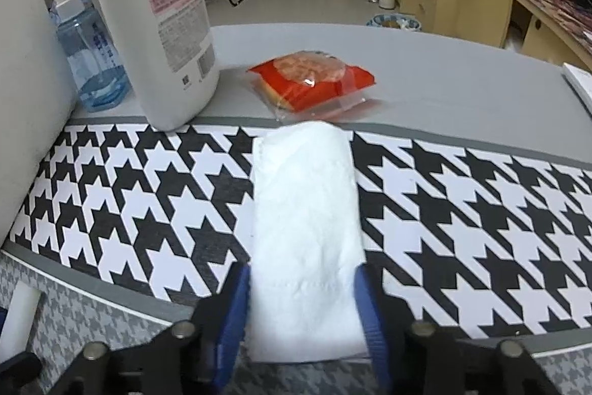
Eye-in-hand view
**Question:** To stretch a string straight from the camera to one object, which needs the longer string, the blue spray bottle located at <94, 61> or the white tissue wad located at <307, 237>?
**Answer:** the blue spray bottle

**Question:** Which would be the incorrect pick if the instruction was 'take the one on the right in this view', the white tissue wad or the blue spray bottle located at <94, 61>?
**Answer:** the blue spray bottle

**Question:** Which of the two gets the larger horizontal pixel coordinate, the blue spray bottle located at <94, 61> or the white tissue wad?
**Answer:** the white tissue wad

